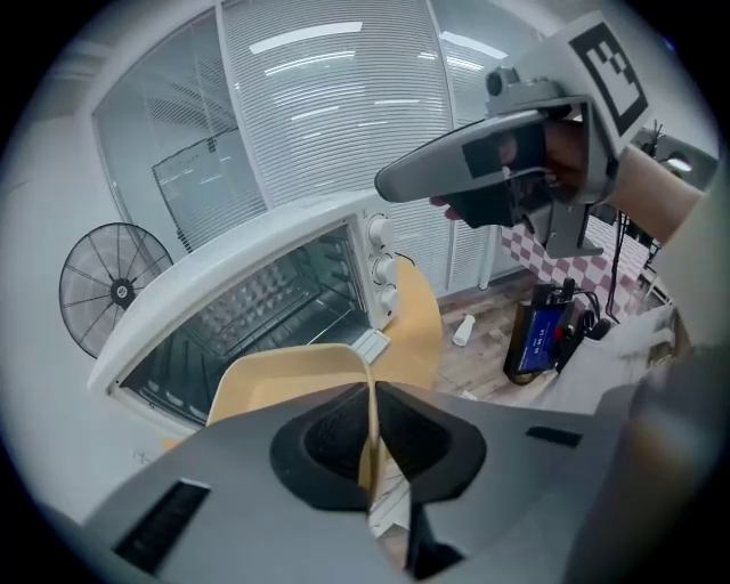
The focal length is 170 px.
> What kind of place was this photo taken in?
An indoor room with window blinds
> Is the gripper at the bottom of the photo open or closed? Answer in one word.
Closed
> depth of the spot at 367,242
23.3 centimetres
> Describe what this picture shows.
A gripper holds a beige tray-like object in front of a white countertop oven, while a person's hand holds another gripper device on the right.
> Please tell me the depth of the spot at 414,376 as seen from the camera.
28.2 centimetres
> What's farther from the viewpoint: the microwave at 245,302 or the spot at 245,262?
the microwave at 245,302
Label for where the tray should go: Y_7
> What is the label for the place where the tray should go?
Y_7
